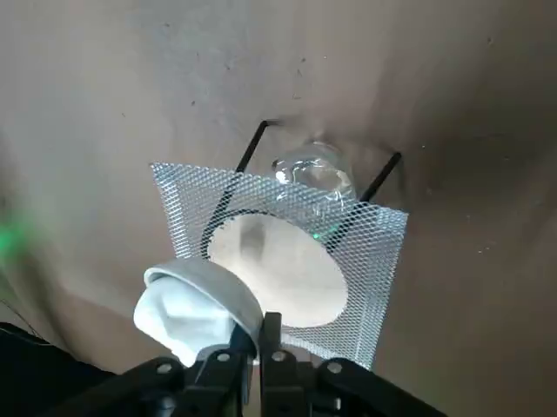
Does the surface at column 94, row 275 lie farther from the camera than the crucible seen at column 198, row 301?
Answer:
Yep
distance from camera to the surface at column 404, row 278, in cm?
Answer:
31.9
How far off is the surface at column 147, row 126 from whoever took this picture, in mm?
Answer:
332
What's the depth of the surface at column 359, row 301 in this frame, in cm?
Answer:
17.4
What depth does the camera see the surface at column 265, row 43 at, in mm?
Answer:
246
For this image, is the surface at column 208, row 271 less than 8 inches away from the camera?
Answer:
Yep
